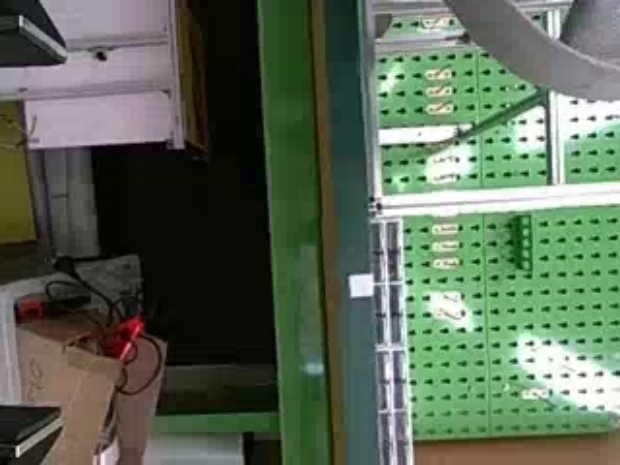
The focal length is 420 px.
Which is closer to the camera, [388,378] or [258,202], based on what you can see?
[388,378]

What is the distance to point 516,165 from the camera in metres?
1.27

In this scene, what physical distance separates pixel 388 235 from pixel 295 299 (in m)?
0.65

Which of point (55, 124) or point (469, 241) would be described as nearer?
point (55, 124)

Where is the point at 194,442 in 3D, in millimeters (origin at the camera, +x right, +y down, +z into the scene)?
(-319, 581, 1122)

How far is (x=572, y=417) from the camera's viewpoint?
1299 mm

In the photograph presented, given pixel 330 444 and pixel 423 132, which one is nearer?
pixel 330 444

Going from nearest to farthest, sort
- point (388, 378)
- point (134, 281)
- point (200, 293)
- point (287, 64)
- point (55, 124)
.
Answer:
point (287, 64), point (55, 124), point (388, 378), point (134, 281), point (200, 293)

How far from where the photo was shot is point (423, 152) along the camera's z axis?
4.106ft

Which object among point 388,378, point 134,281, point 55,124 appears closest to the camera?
point 55,124

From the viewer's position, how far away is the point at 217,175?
1.25 m

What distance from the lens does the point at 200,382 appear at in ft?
4.19

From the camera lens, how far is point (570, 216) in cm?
128.0

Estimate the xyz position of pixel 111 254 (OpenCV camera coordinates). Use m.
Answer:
(-0.607, 0.068, 1.230)

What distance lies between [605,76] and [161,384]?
1313mm

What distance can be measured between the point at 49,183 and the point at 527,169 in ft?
4.50

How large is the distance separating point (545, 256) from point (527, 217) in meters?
0.14

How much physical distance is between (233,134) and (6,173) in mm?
610

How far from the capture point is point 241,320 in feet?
4.18

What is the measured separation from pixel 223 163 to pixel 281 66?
79.5 cm

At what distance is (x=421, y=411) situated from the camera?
1.27m

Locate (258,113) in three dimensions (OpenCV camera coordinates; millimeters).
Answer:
(-156, -357, 1246)

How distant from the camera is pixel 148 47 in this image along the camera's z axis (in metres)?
0.85
